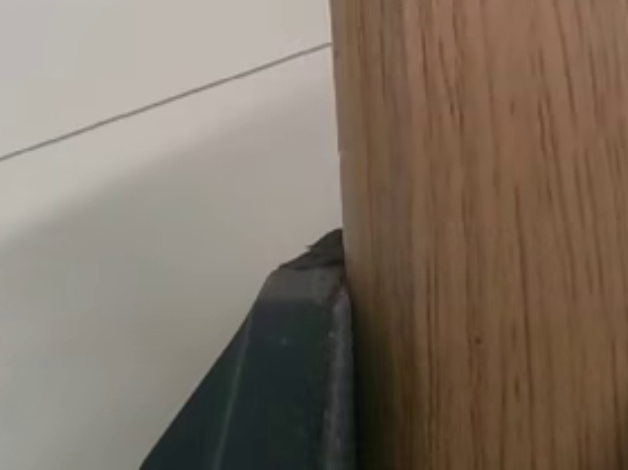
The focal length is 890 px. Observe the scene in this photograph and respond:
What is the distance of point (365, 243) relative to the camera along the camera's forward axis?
82 mm

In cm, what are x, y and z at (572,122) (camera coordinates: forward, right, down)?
(7.7, 2.3, -1.0)

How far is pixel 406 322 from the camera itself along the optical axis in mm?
76

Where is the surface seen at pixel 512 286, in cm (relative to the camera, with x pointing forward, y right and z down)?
(7.5, 1.7, 0.4)

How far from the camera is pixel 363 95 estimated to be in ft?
0.273

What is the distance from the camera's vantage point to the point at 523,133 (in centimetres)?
7.7

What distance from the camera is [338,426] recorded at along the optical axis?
73 mm

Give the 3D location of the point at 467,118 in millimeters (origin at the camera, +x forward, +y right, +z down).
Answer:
(77, 13, -10)

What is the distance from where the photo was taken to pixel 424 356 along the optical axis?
0.075 meters

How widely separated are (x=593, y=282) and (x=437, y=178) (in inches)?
0.63

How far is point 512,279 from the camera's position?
0.246 feet

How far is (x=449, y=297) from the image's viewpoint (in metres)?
0.075

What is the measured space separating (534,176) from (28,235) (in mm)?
232

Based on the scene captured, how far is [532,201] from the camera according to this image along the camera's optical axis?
76mm
